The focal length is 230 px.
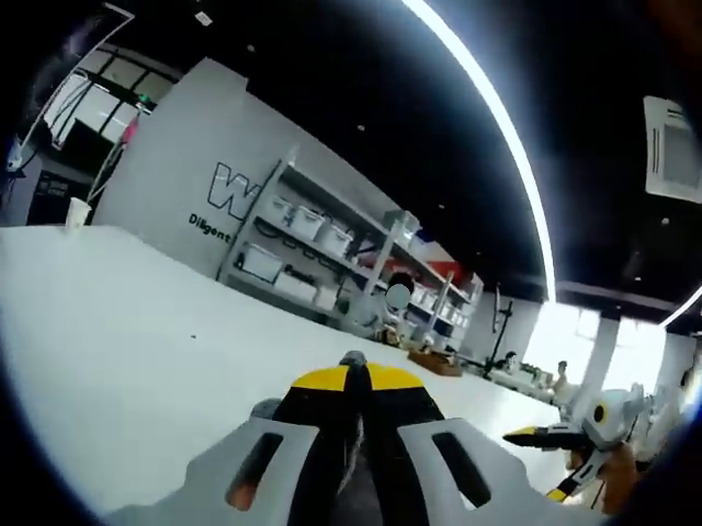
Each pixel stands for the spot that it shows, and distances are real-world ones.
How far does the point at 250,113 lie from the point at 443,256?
4202 mm

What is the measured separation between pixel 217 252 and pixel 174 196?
2.678 feet

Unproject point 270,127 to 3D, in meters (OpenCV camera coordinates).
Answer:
(-1.026, -1.634, 2.340)

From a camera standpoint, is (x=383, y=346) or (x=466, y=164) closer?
(x=383, y=346)

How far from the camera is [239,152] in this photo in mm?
2203

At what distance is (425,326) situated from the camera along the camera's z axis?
3850mm

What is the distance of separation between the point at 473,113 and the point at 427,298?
2.620m

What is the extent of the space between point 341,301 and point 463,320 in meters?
2.514

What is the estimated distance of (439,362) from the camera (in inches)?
44.93

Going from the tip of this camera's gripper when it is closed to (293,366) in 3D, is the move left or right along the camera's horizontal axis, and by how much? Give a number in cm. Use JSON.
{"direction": "left", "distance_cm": 13.4}

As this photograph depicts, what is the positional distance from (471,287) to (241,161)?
15.515 ft

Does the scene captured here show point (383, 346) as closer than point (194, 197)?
Yes

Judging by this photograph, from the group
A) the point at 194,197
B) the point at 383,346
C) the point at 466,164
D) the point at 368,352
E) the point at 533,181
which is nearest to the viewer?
the point at 368,352

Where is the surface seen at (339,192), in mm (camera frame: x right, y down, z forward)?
(-213, -951, 3047)

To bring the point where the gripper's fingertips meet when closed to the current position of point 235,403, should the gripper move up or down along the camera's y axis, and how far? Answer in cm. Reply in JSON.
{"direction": "down", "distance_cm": 13.3}

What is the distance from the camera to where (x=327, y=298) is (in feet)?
8.875

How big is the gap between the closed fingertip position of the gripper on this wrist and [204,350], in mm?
333

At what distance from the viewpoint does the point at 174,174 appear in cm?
178.1

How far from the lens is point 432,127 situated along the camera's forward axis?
6.539 ft

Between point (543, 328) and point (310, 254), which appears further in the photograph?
point (543, 328)

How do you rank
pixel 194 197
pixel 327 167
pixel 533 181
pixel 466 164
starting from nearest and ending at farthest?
pixel 533 181, pixel 194 197, pixel 466 164, pixel 327 167

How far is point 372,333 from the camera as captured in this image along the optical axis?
1.707 metres

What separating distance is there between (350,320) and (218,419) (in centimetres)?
160.1

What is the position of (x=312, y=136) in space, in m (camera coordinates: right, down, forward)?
(-0.563, -1.646, 2.682)

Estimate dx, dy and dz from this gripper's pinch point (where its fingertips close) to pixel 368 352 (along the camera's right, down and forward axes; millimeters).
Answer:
(59, 349, 859)

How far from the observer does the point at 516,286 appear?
14.883ft

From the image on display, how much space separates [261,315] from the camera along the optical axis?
2.505 ft
